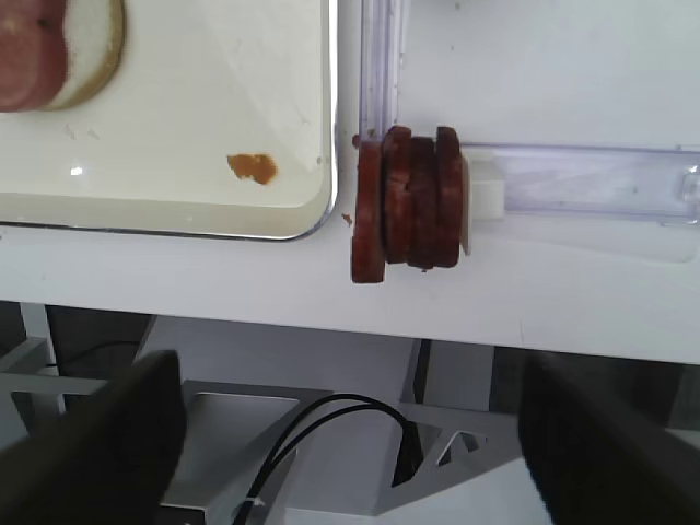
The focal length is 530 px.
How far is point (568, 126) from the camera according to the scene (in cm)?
24.9

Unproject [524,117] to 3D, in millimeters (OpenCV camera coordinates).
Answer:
(80, -60, 250)

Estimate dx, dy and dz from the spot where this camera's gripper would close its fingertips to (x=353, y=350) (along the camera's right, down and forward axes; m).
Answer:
(0.001, 0.082, 0.467)

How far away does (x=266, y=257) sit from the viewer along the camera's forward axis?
29.5cm

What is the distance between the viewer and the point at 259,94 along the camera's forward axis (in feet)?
0.86

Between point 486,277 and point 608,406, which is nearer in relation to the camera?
point 608,406

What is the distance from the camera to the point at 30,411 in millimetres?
486

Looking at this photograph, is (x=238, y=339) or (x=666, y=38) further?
(x=238, y=339)

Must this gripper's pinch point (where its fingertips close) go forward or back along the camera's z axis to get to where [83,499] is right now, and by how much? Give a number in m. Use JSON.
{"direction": "back", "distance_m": 0.040}

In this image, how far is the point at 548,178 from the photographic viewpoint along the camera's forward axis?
25.8 cm

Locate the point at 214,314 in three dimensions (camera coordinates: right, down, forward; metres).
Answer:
(-0.081, 0.040, 0.314)

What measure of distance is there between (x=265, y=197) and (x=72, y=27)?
0.382ft

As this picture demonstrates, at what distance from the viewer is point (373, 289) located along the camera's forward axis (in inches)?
11.56

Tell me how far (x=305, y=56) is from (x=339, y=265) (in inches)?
4.26

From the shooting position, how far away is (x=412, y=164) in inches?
8.45

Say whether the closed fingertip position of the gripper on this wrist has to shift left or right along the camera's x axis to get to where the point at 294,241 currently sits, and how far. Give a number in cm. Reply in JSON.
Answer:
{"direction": "left", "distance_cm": 3.1}

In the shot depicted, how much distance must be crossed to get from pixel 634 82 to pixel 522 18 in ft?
0.19

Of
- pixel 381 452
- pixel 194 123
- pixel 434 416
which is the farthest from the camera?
pixel 381 452

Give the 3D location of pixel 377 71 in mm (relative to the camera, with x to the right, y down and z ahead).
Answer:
(12, -82, 252)

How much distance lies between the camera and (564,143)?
0.25 meters

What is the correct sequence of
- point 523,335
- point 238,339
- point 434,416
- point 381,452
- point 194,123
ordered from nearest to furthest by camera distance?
1. point 194,123
2. point 523,335
3. point 434,416
4. point 381,452
5. point 238,339

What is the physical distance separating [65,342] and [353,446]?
1.14 m

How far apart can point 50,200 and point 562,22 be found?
0.896 ft

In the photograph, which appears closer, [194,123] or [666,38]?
[666,38]

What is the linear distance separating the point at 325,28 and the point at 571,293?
7.09 inches

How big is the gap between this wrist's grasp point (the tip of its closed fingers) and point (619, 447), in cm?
5.6

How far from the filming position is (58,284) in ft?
1.06
